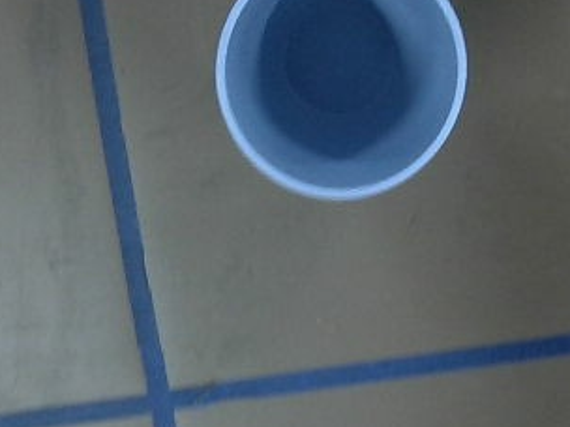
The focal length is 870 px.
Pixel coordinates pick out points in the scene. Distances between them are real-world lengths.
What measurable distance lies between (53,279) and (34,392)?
53mm

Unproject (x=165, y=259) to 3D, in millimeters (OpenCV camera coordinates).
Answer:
(-52, 20, 393)

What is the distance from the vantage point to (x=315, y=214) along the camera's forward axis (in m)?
0.386

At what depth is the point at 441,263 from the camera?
38.7 cm

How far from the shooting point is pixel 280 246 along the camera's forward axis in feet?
1.277

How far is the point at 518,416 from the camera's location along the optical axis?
0.400m

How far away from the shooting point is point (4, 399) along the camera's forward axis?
409mm

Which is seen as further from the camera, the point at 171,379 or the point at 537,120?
the point at 171,379

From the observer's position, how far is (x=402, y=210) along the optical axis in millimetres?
383

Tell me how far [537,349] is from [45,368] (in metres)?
0.221

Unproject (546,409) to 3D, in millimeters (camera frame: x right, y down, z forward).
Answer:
(120, 90, 399)

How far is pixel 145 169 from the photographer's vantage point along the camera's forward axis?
38.5 cm

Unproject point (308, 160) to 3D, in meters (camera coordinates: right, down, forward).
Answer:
(0.008, -0.019, 0.314)

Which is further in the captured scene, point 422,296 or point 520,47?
point 422,296

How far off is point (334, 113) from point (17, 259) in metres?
0.154

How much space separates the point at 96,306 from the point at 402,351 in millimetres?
138

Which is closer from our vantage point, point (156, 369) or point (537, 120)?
point (537, 120)

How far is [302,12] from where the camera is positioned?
36.5 cm

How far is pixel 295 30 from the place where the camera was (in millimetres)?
367

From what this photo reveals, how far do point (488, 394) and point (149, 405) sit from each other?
154 mm

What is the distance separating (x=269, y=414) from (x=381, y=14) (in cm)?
18.7
